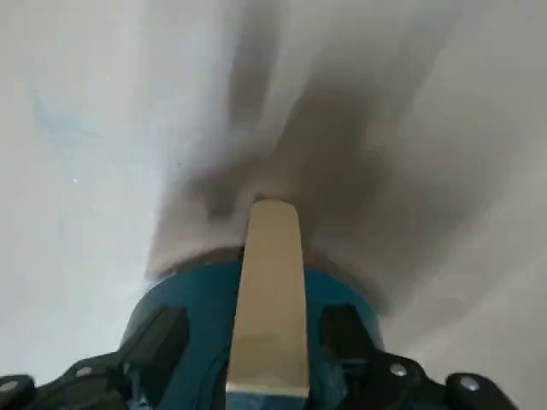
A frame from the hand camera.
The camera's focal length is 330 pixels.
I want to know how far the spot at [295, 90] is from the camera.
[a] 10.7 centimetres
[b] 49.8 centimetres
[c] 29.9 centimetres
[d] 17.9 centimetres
[d] 17.9 centimetres

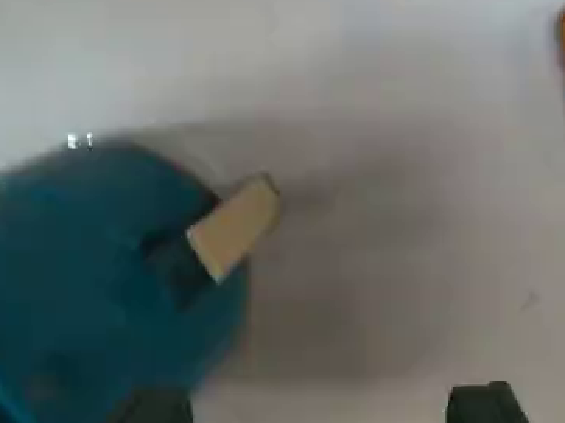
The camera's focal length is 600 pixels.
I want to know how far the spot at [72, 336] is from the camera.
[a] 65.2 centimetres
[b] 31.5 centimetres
[b] 31.5 centimetres

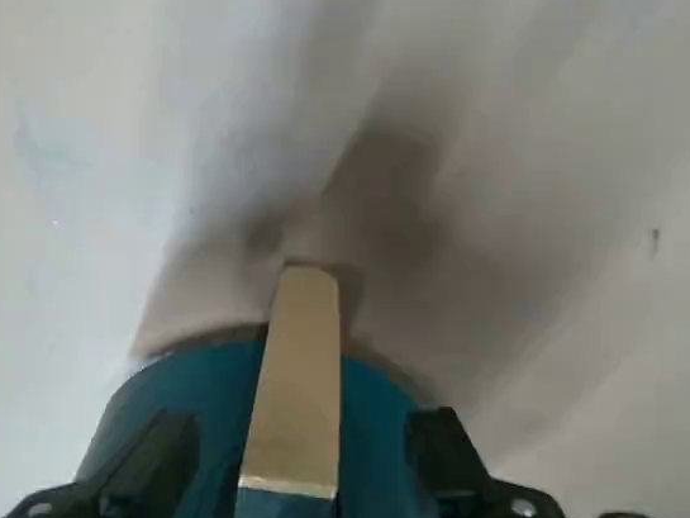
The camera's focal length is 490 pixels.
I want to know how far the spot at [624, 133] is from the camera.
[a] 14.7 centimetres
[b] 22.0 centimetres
[b] 22.0 centimetres

